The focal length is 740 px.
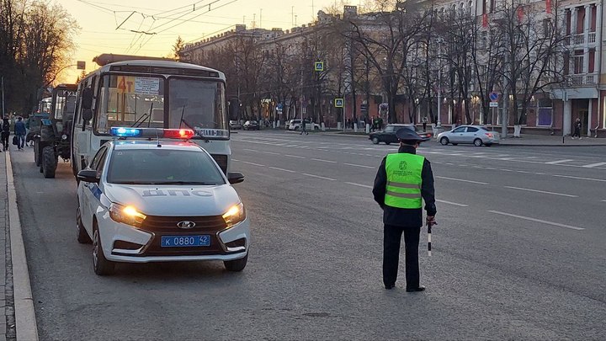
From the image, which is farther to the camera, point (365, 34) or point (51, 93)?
point (365, 34)

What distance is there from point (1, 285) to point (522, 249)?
6665 mm

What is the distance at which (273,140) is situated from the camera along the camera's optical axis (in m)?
57.2

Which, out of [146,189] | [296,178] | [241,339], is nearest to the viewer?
[241,339]

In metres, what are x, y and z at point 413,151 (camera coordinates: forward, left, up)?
(7.81, -1.16, 0.20)

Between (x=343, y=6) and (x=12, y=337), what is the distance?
64732 mm

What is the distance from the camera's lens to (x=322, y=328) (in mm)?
6328

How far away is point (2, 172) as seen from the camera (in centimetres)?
2220

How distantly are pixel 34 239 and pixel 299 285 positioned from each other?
15.8 ft

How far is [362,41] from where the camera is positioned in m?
61.6

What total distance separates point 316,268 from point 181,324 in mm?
2763

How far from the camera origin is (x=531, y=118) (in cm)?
6506

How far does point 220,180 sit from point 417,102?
227 feet

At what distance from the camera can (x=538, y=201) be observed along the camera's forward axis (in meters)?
16.0

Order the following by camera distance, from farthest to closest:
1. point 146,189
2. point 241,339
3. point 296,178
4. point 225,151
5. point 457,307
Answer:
1. point 296,178
2. point 225,151
3. point 146,189
4. point 457,307
5. point 241,339

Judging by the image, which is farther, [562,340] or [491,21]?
[491,21]

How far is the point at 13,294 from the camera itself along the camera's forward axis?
7.25m

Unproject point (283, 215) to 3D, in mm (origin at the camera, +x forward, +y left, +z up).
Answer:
(13703, 365, -824)

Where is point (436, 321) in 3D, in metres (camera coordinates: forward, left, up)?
(6.60, -1.19, -1.34)

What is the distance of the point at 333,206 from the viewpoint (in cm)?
1499

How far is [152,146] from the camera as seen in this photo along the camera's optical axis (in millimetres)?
9750

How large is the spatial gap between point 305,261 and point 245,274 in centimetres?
104

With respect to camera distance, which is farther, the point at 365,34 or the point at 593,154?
the point at 365,34
